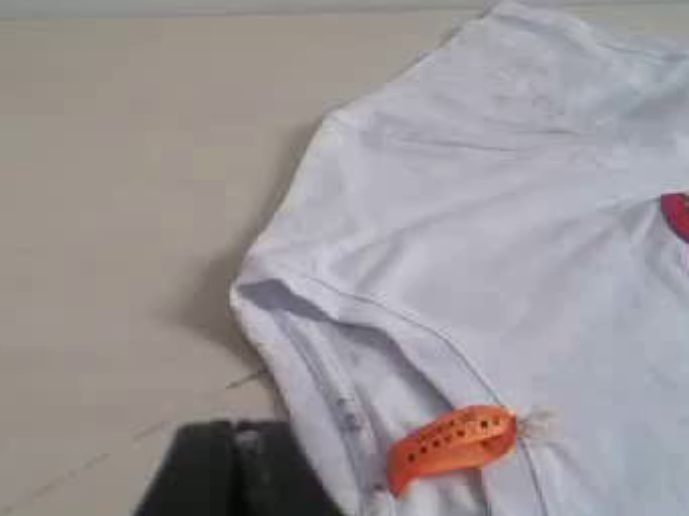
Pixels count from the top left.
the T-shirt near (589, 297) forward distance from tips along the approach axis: 0.27m
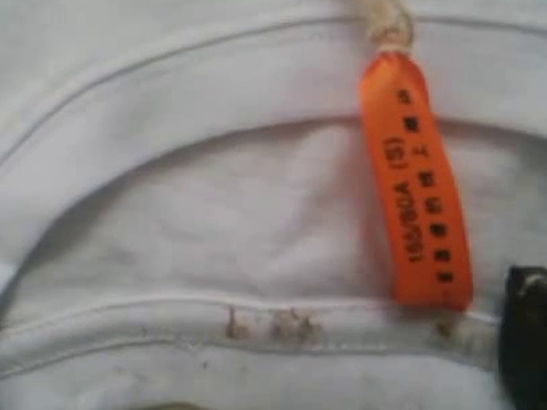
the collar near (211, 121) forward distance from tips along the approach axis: 0.02m
